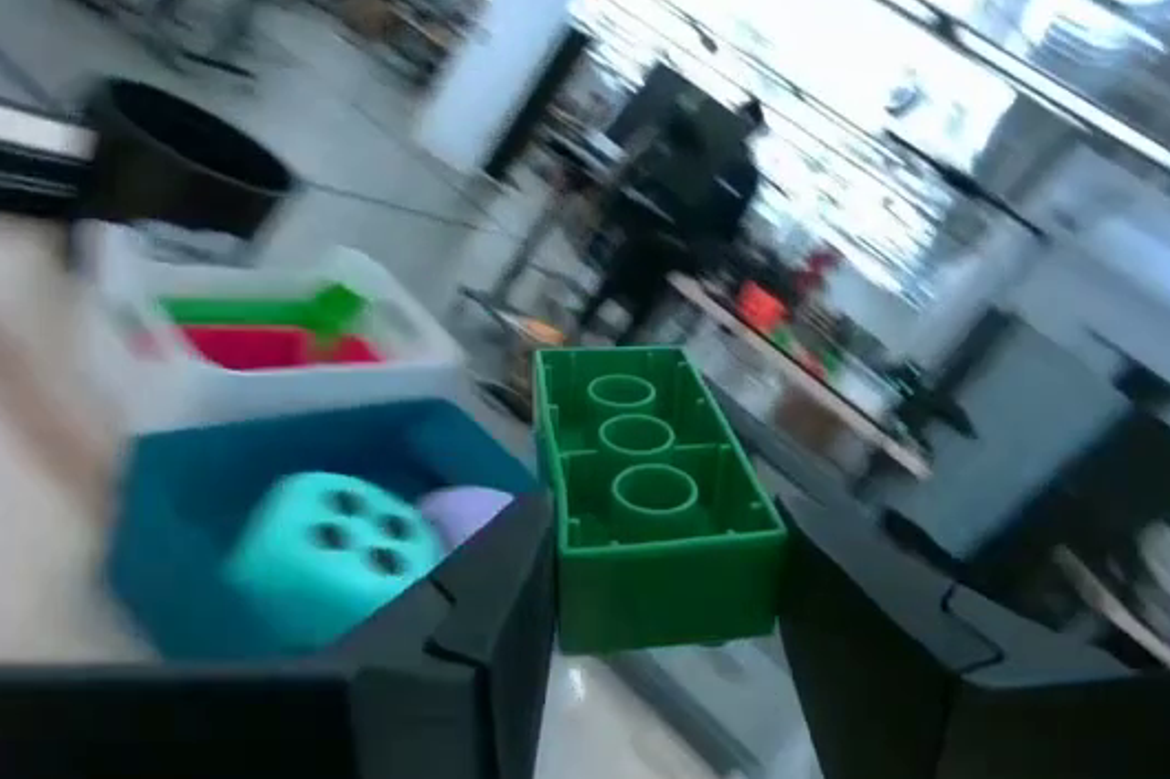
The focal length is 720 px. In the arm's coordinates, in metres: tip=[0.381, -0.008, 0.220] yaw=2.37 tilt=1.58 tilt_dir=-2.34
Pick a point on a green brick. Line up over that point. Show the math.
Green brick: at (647, 484)
Where the gripper would land: (668, 519)
Error right in the image ≈ -0.006 m
Error up in the image ≈ 0.001 m
Image right, in the arm's axes = (cos(yaw), sin(yaw)) = (cos(2.37), sin(2.37)) = (-0.717, 0.697)
Image up, in the arm's axes = (-sin(yaw), cos(yaw)) = (-0.697, -0.717)
Move = error right * image right + error up * image up = -0.006 * (-0.717, 0.697) + 0.001 * (-0.697, -0.717) = (0.004, -0.005) m
Target = tip + move = (0.381, -0.008) + (0.004, -0.005) = (0.385, -0.013) m
Distance to move = sqrt(0.004^2 + (-0.005)^2) = 0.006 m
Already lined up (within 0.02 m)? 0.006 < 0.02, so yes
